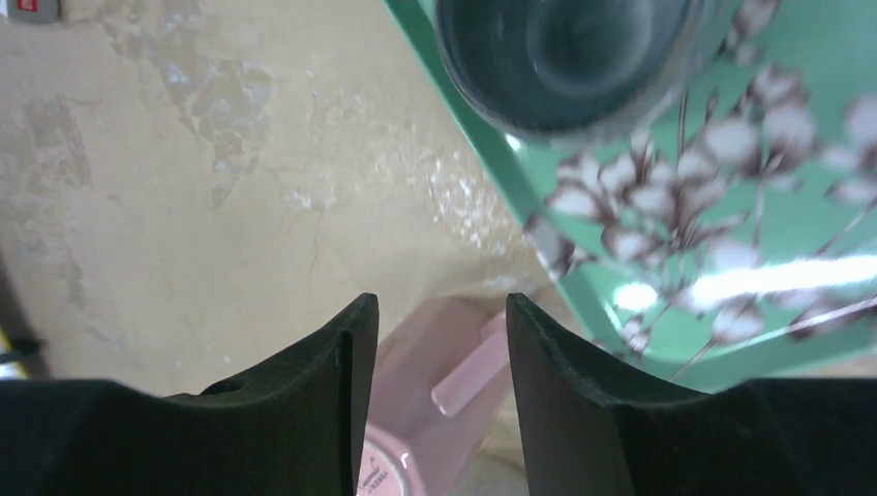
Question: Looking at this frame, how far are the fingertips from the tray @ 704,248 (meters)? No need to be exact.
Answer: ~0.14 meters

